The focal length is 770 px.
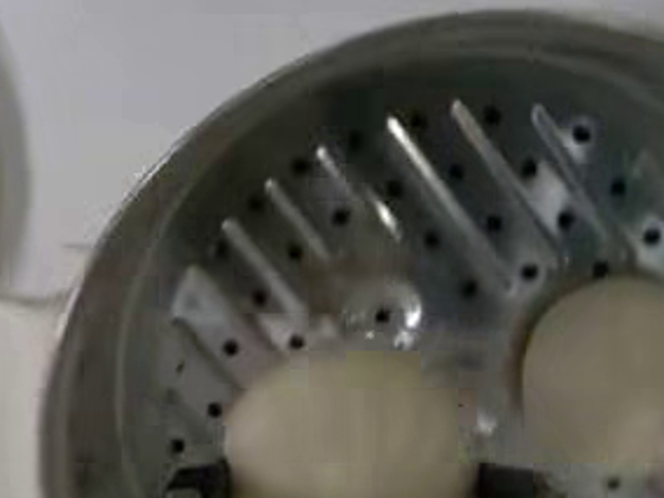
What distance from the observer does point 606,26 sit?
21.9 cm

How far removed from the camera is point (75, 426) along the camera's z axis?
0.848 ft

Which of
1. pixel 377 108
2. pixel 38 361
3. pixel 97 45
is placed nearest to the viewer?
pixel 38 361

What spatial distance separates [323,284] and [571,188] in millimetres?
104

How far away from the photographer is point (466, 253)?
305 mm

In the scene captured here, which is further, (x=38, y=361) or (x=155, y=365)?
(x=155, y=365)

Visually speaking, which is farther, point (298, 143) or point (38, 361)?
point (298, 143)

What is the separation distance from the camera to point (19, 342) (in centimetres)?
25.6

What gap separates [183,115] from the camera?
1.446 ft

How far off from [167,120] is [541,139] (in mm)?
228

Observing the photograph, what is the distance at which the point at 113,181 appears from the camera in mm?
448

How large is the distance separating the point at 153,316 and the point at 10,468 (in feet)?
0.26

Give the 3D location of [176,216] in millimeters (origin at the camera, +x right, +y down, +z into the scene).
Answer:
(-60, -12, 296)

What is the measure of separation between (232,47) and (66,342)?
9.65 inches

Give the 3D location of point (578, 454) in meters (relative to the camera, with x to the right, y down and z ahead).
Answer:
(0.094, 0.078, 0.289)

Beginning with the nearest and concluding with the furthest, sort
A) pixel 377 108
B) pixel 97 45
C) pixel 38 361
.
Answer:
1. pixel 38 361
2. pixel 377 108
3. pixel 97 45

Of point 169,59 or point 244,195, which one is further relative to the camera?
point 169,59

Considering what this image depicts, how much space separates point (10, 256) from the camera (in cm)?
45.6

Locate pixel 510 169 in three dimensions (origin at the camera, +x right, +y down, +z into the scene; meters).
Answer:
(0.069, -0.030, 0.299)

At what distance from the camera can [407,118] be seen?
0.29 metres

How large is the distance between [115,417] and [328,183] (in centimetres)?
12.8

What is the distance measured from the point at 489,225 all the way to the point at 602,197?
4.4cm

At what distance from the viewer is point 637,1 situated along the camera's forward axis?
16.88 inches
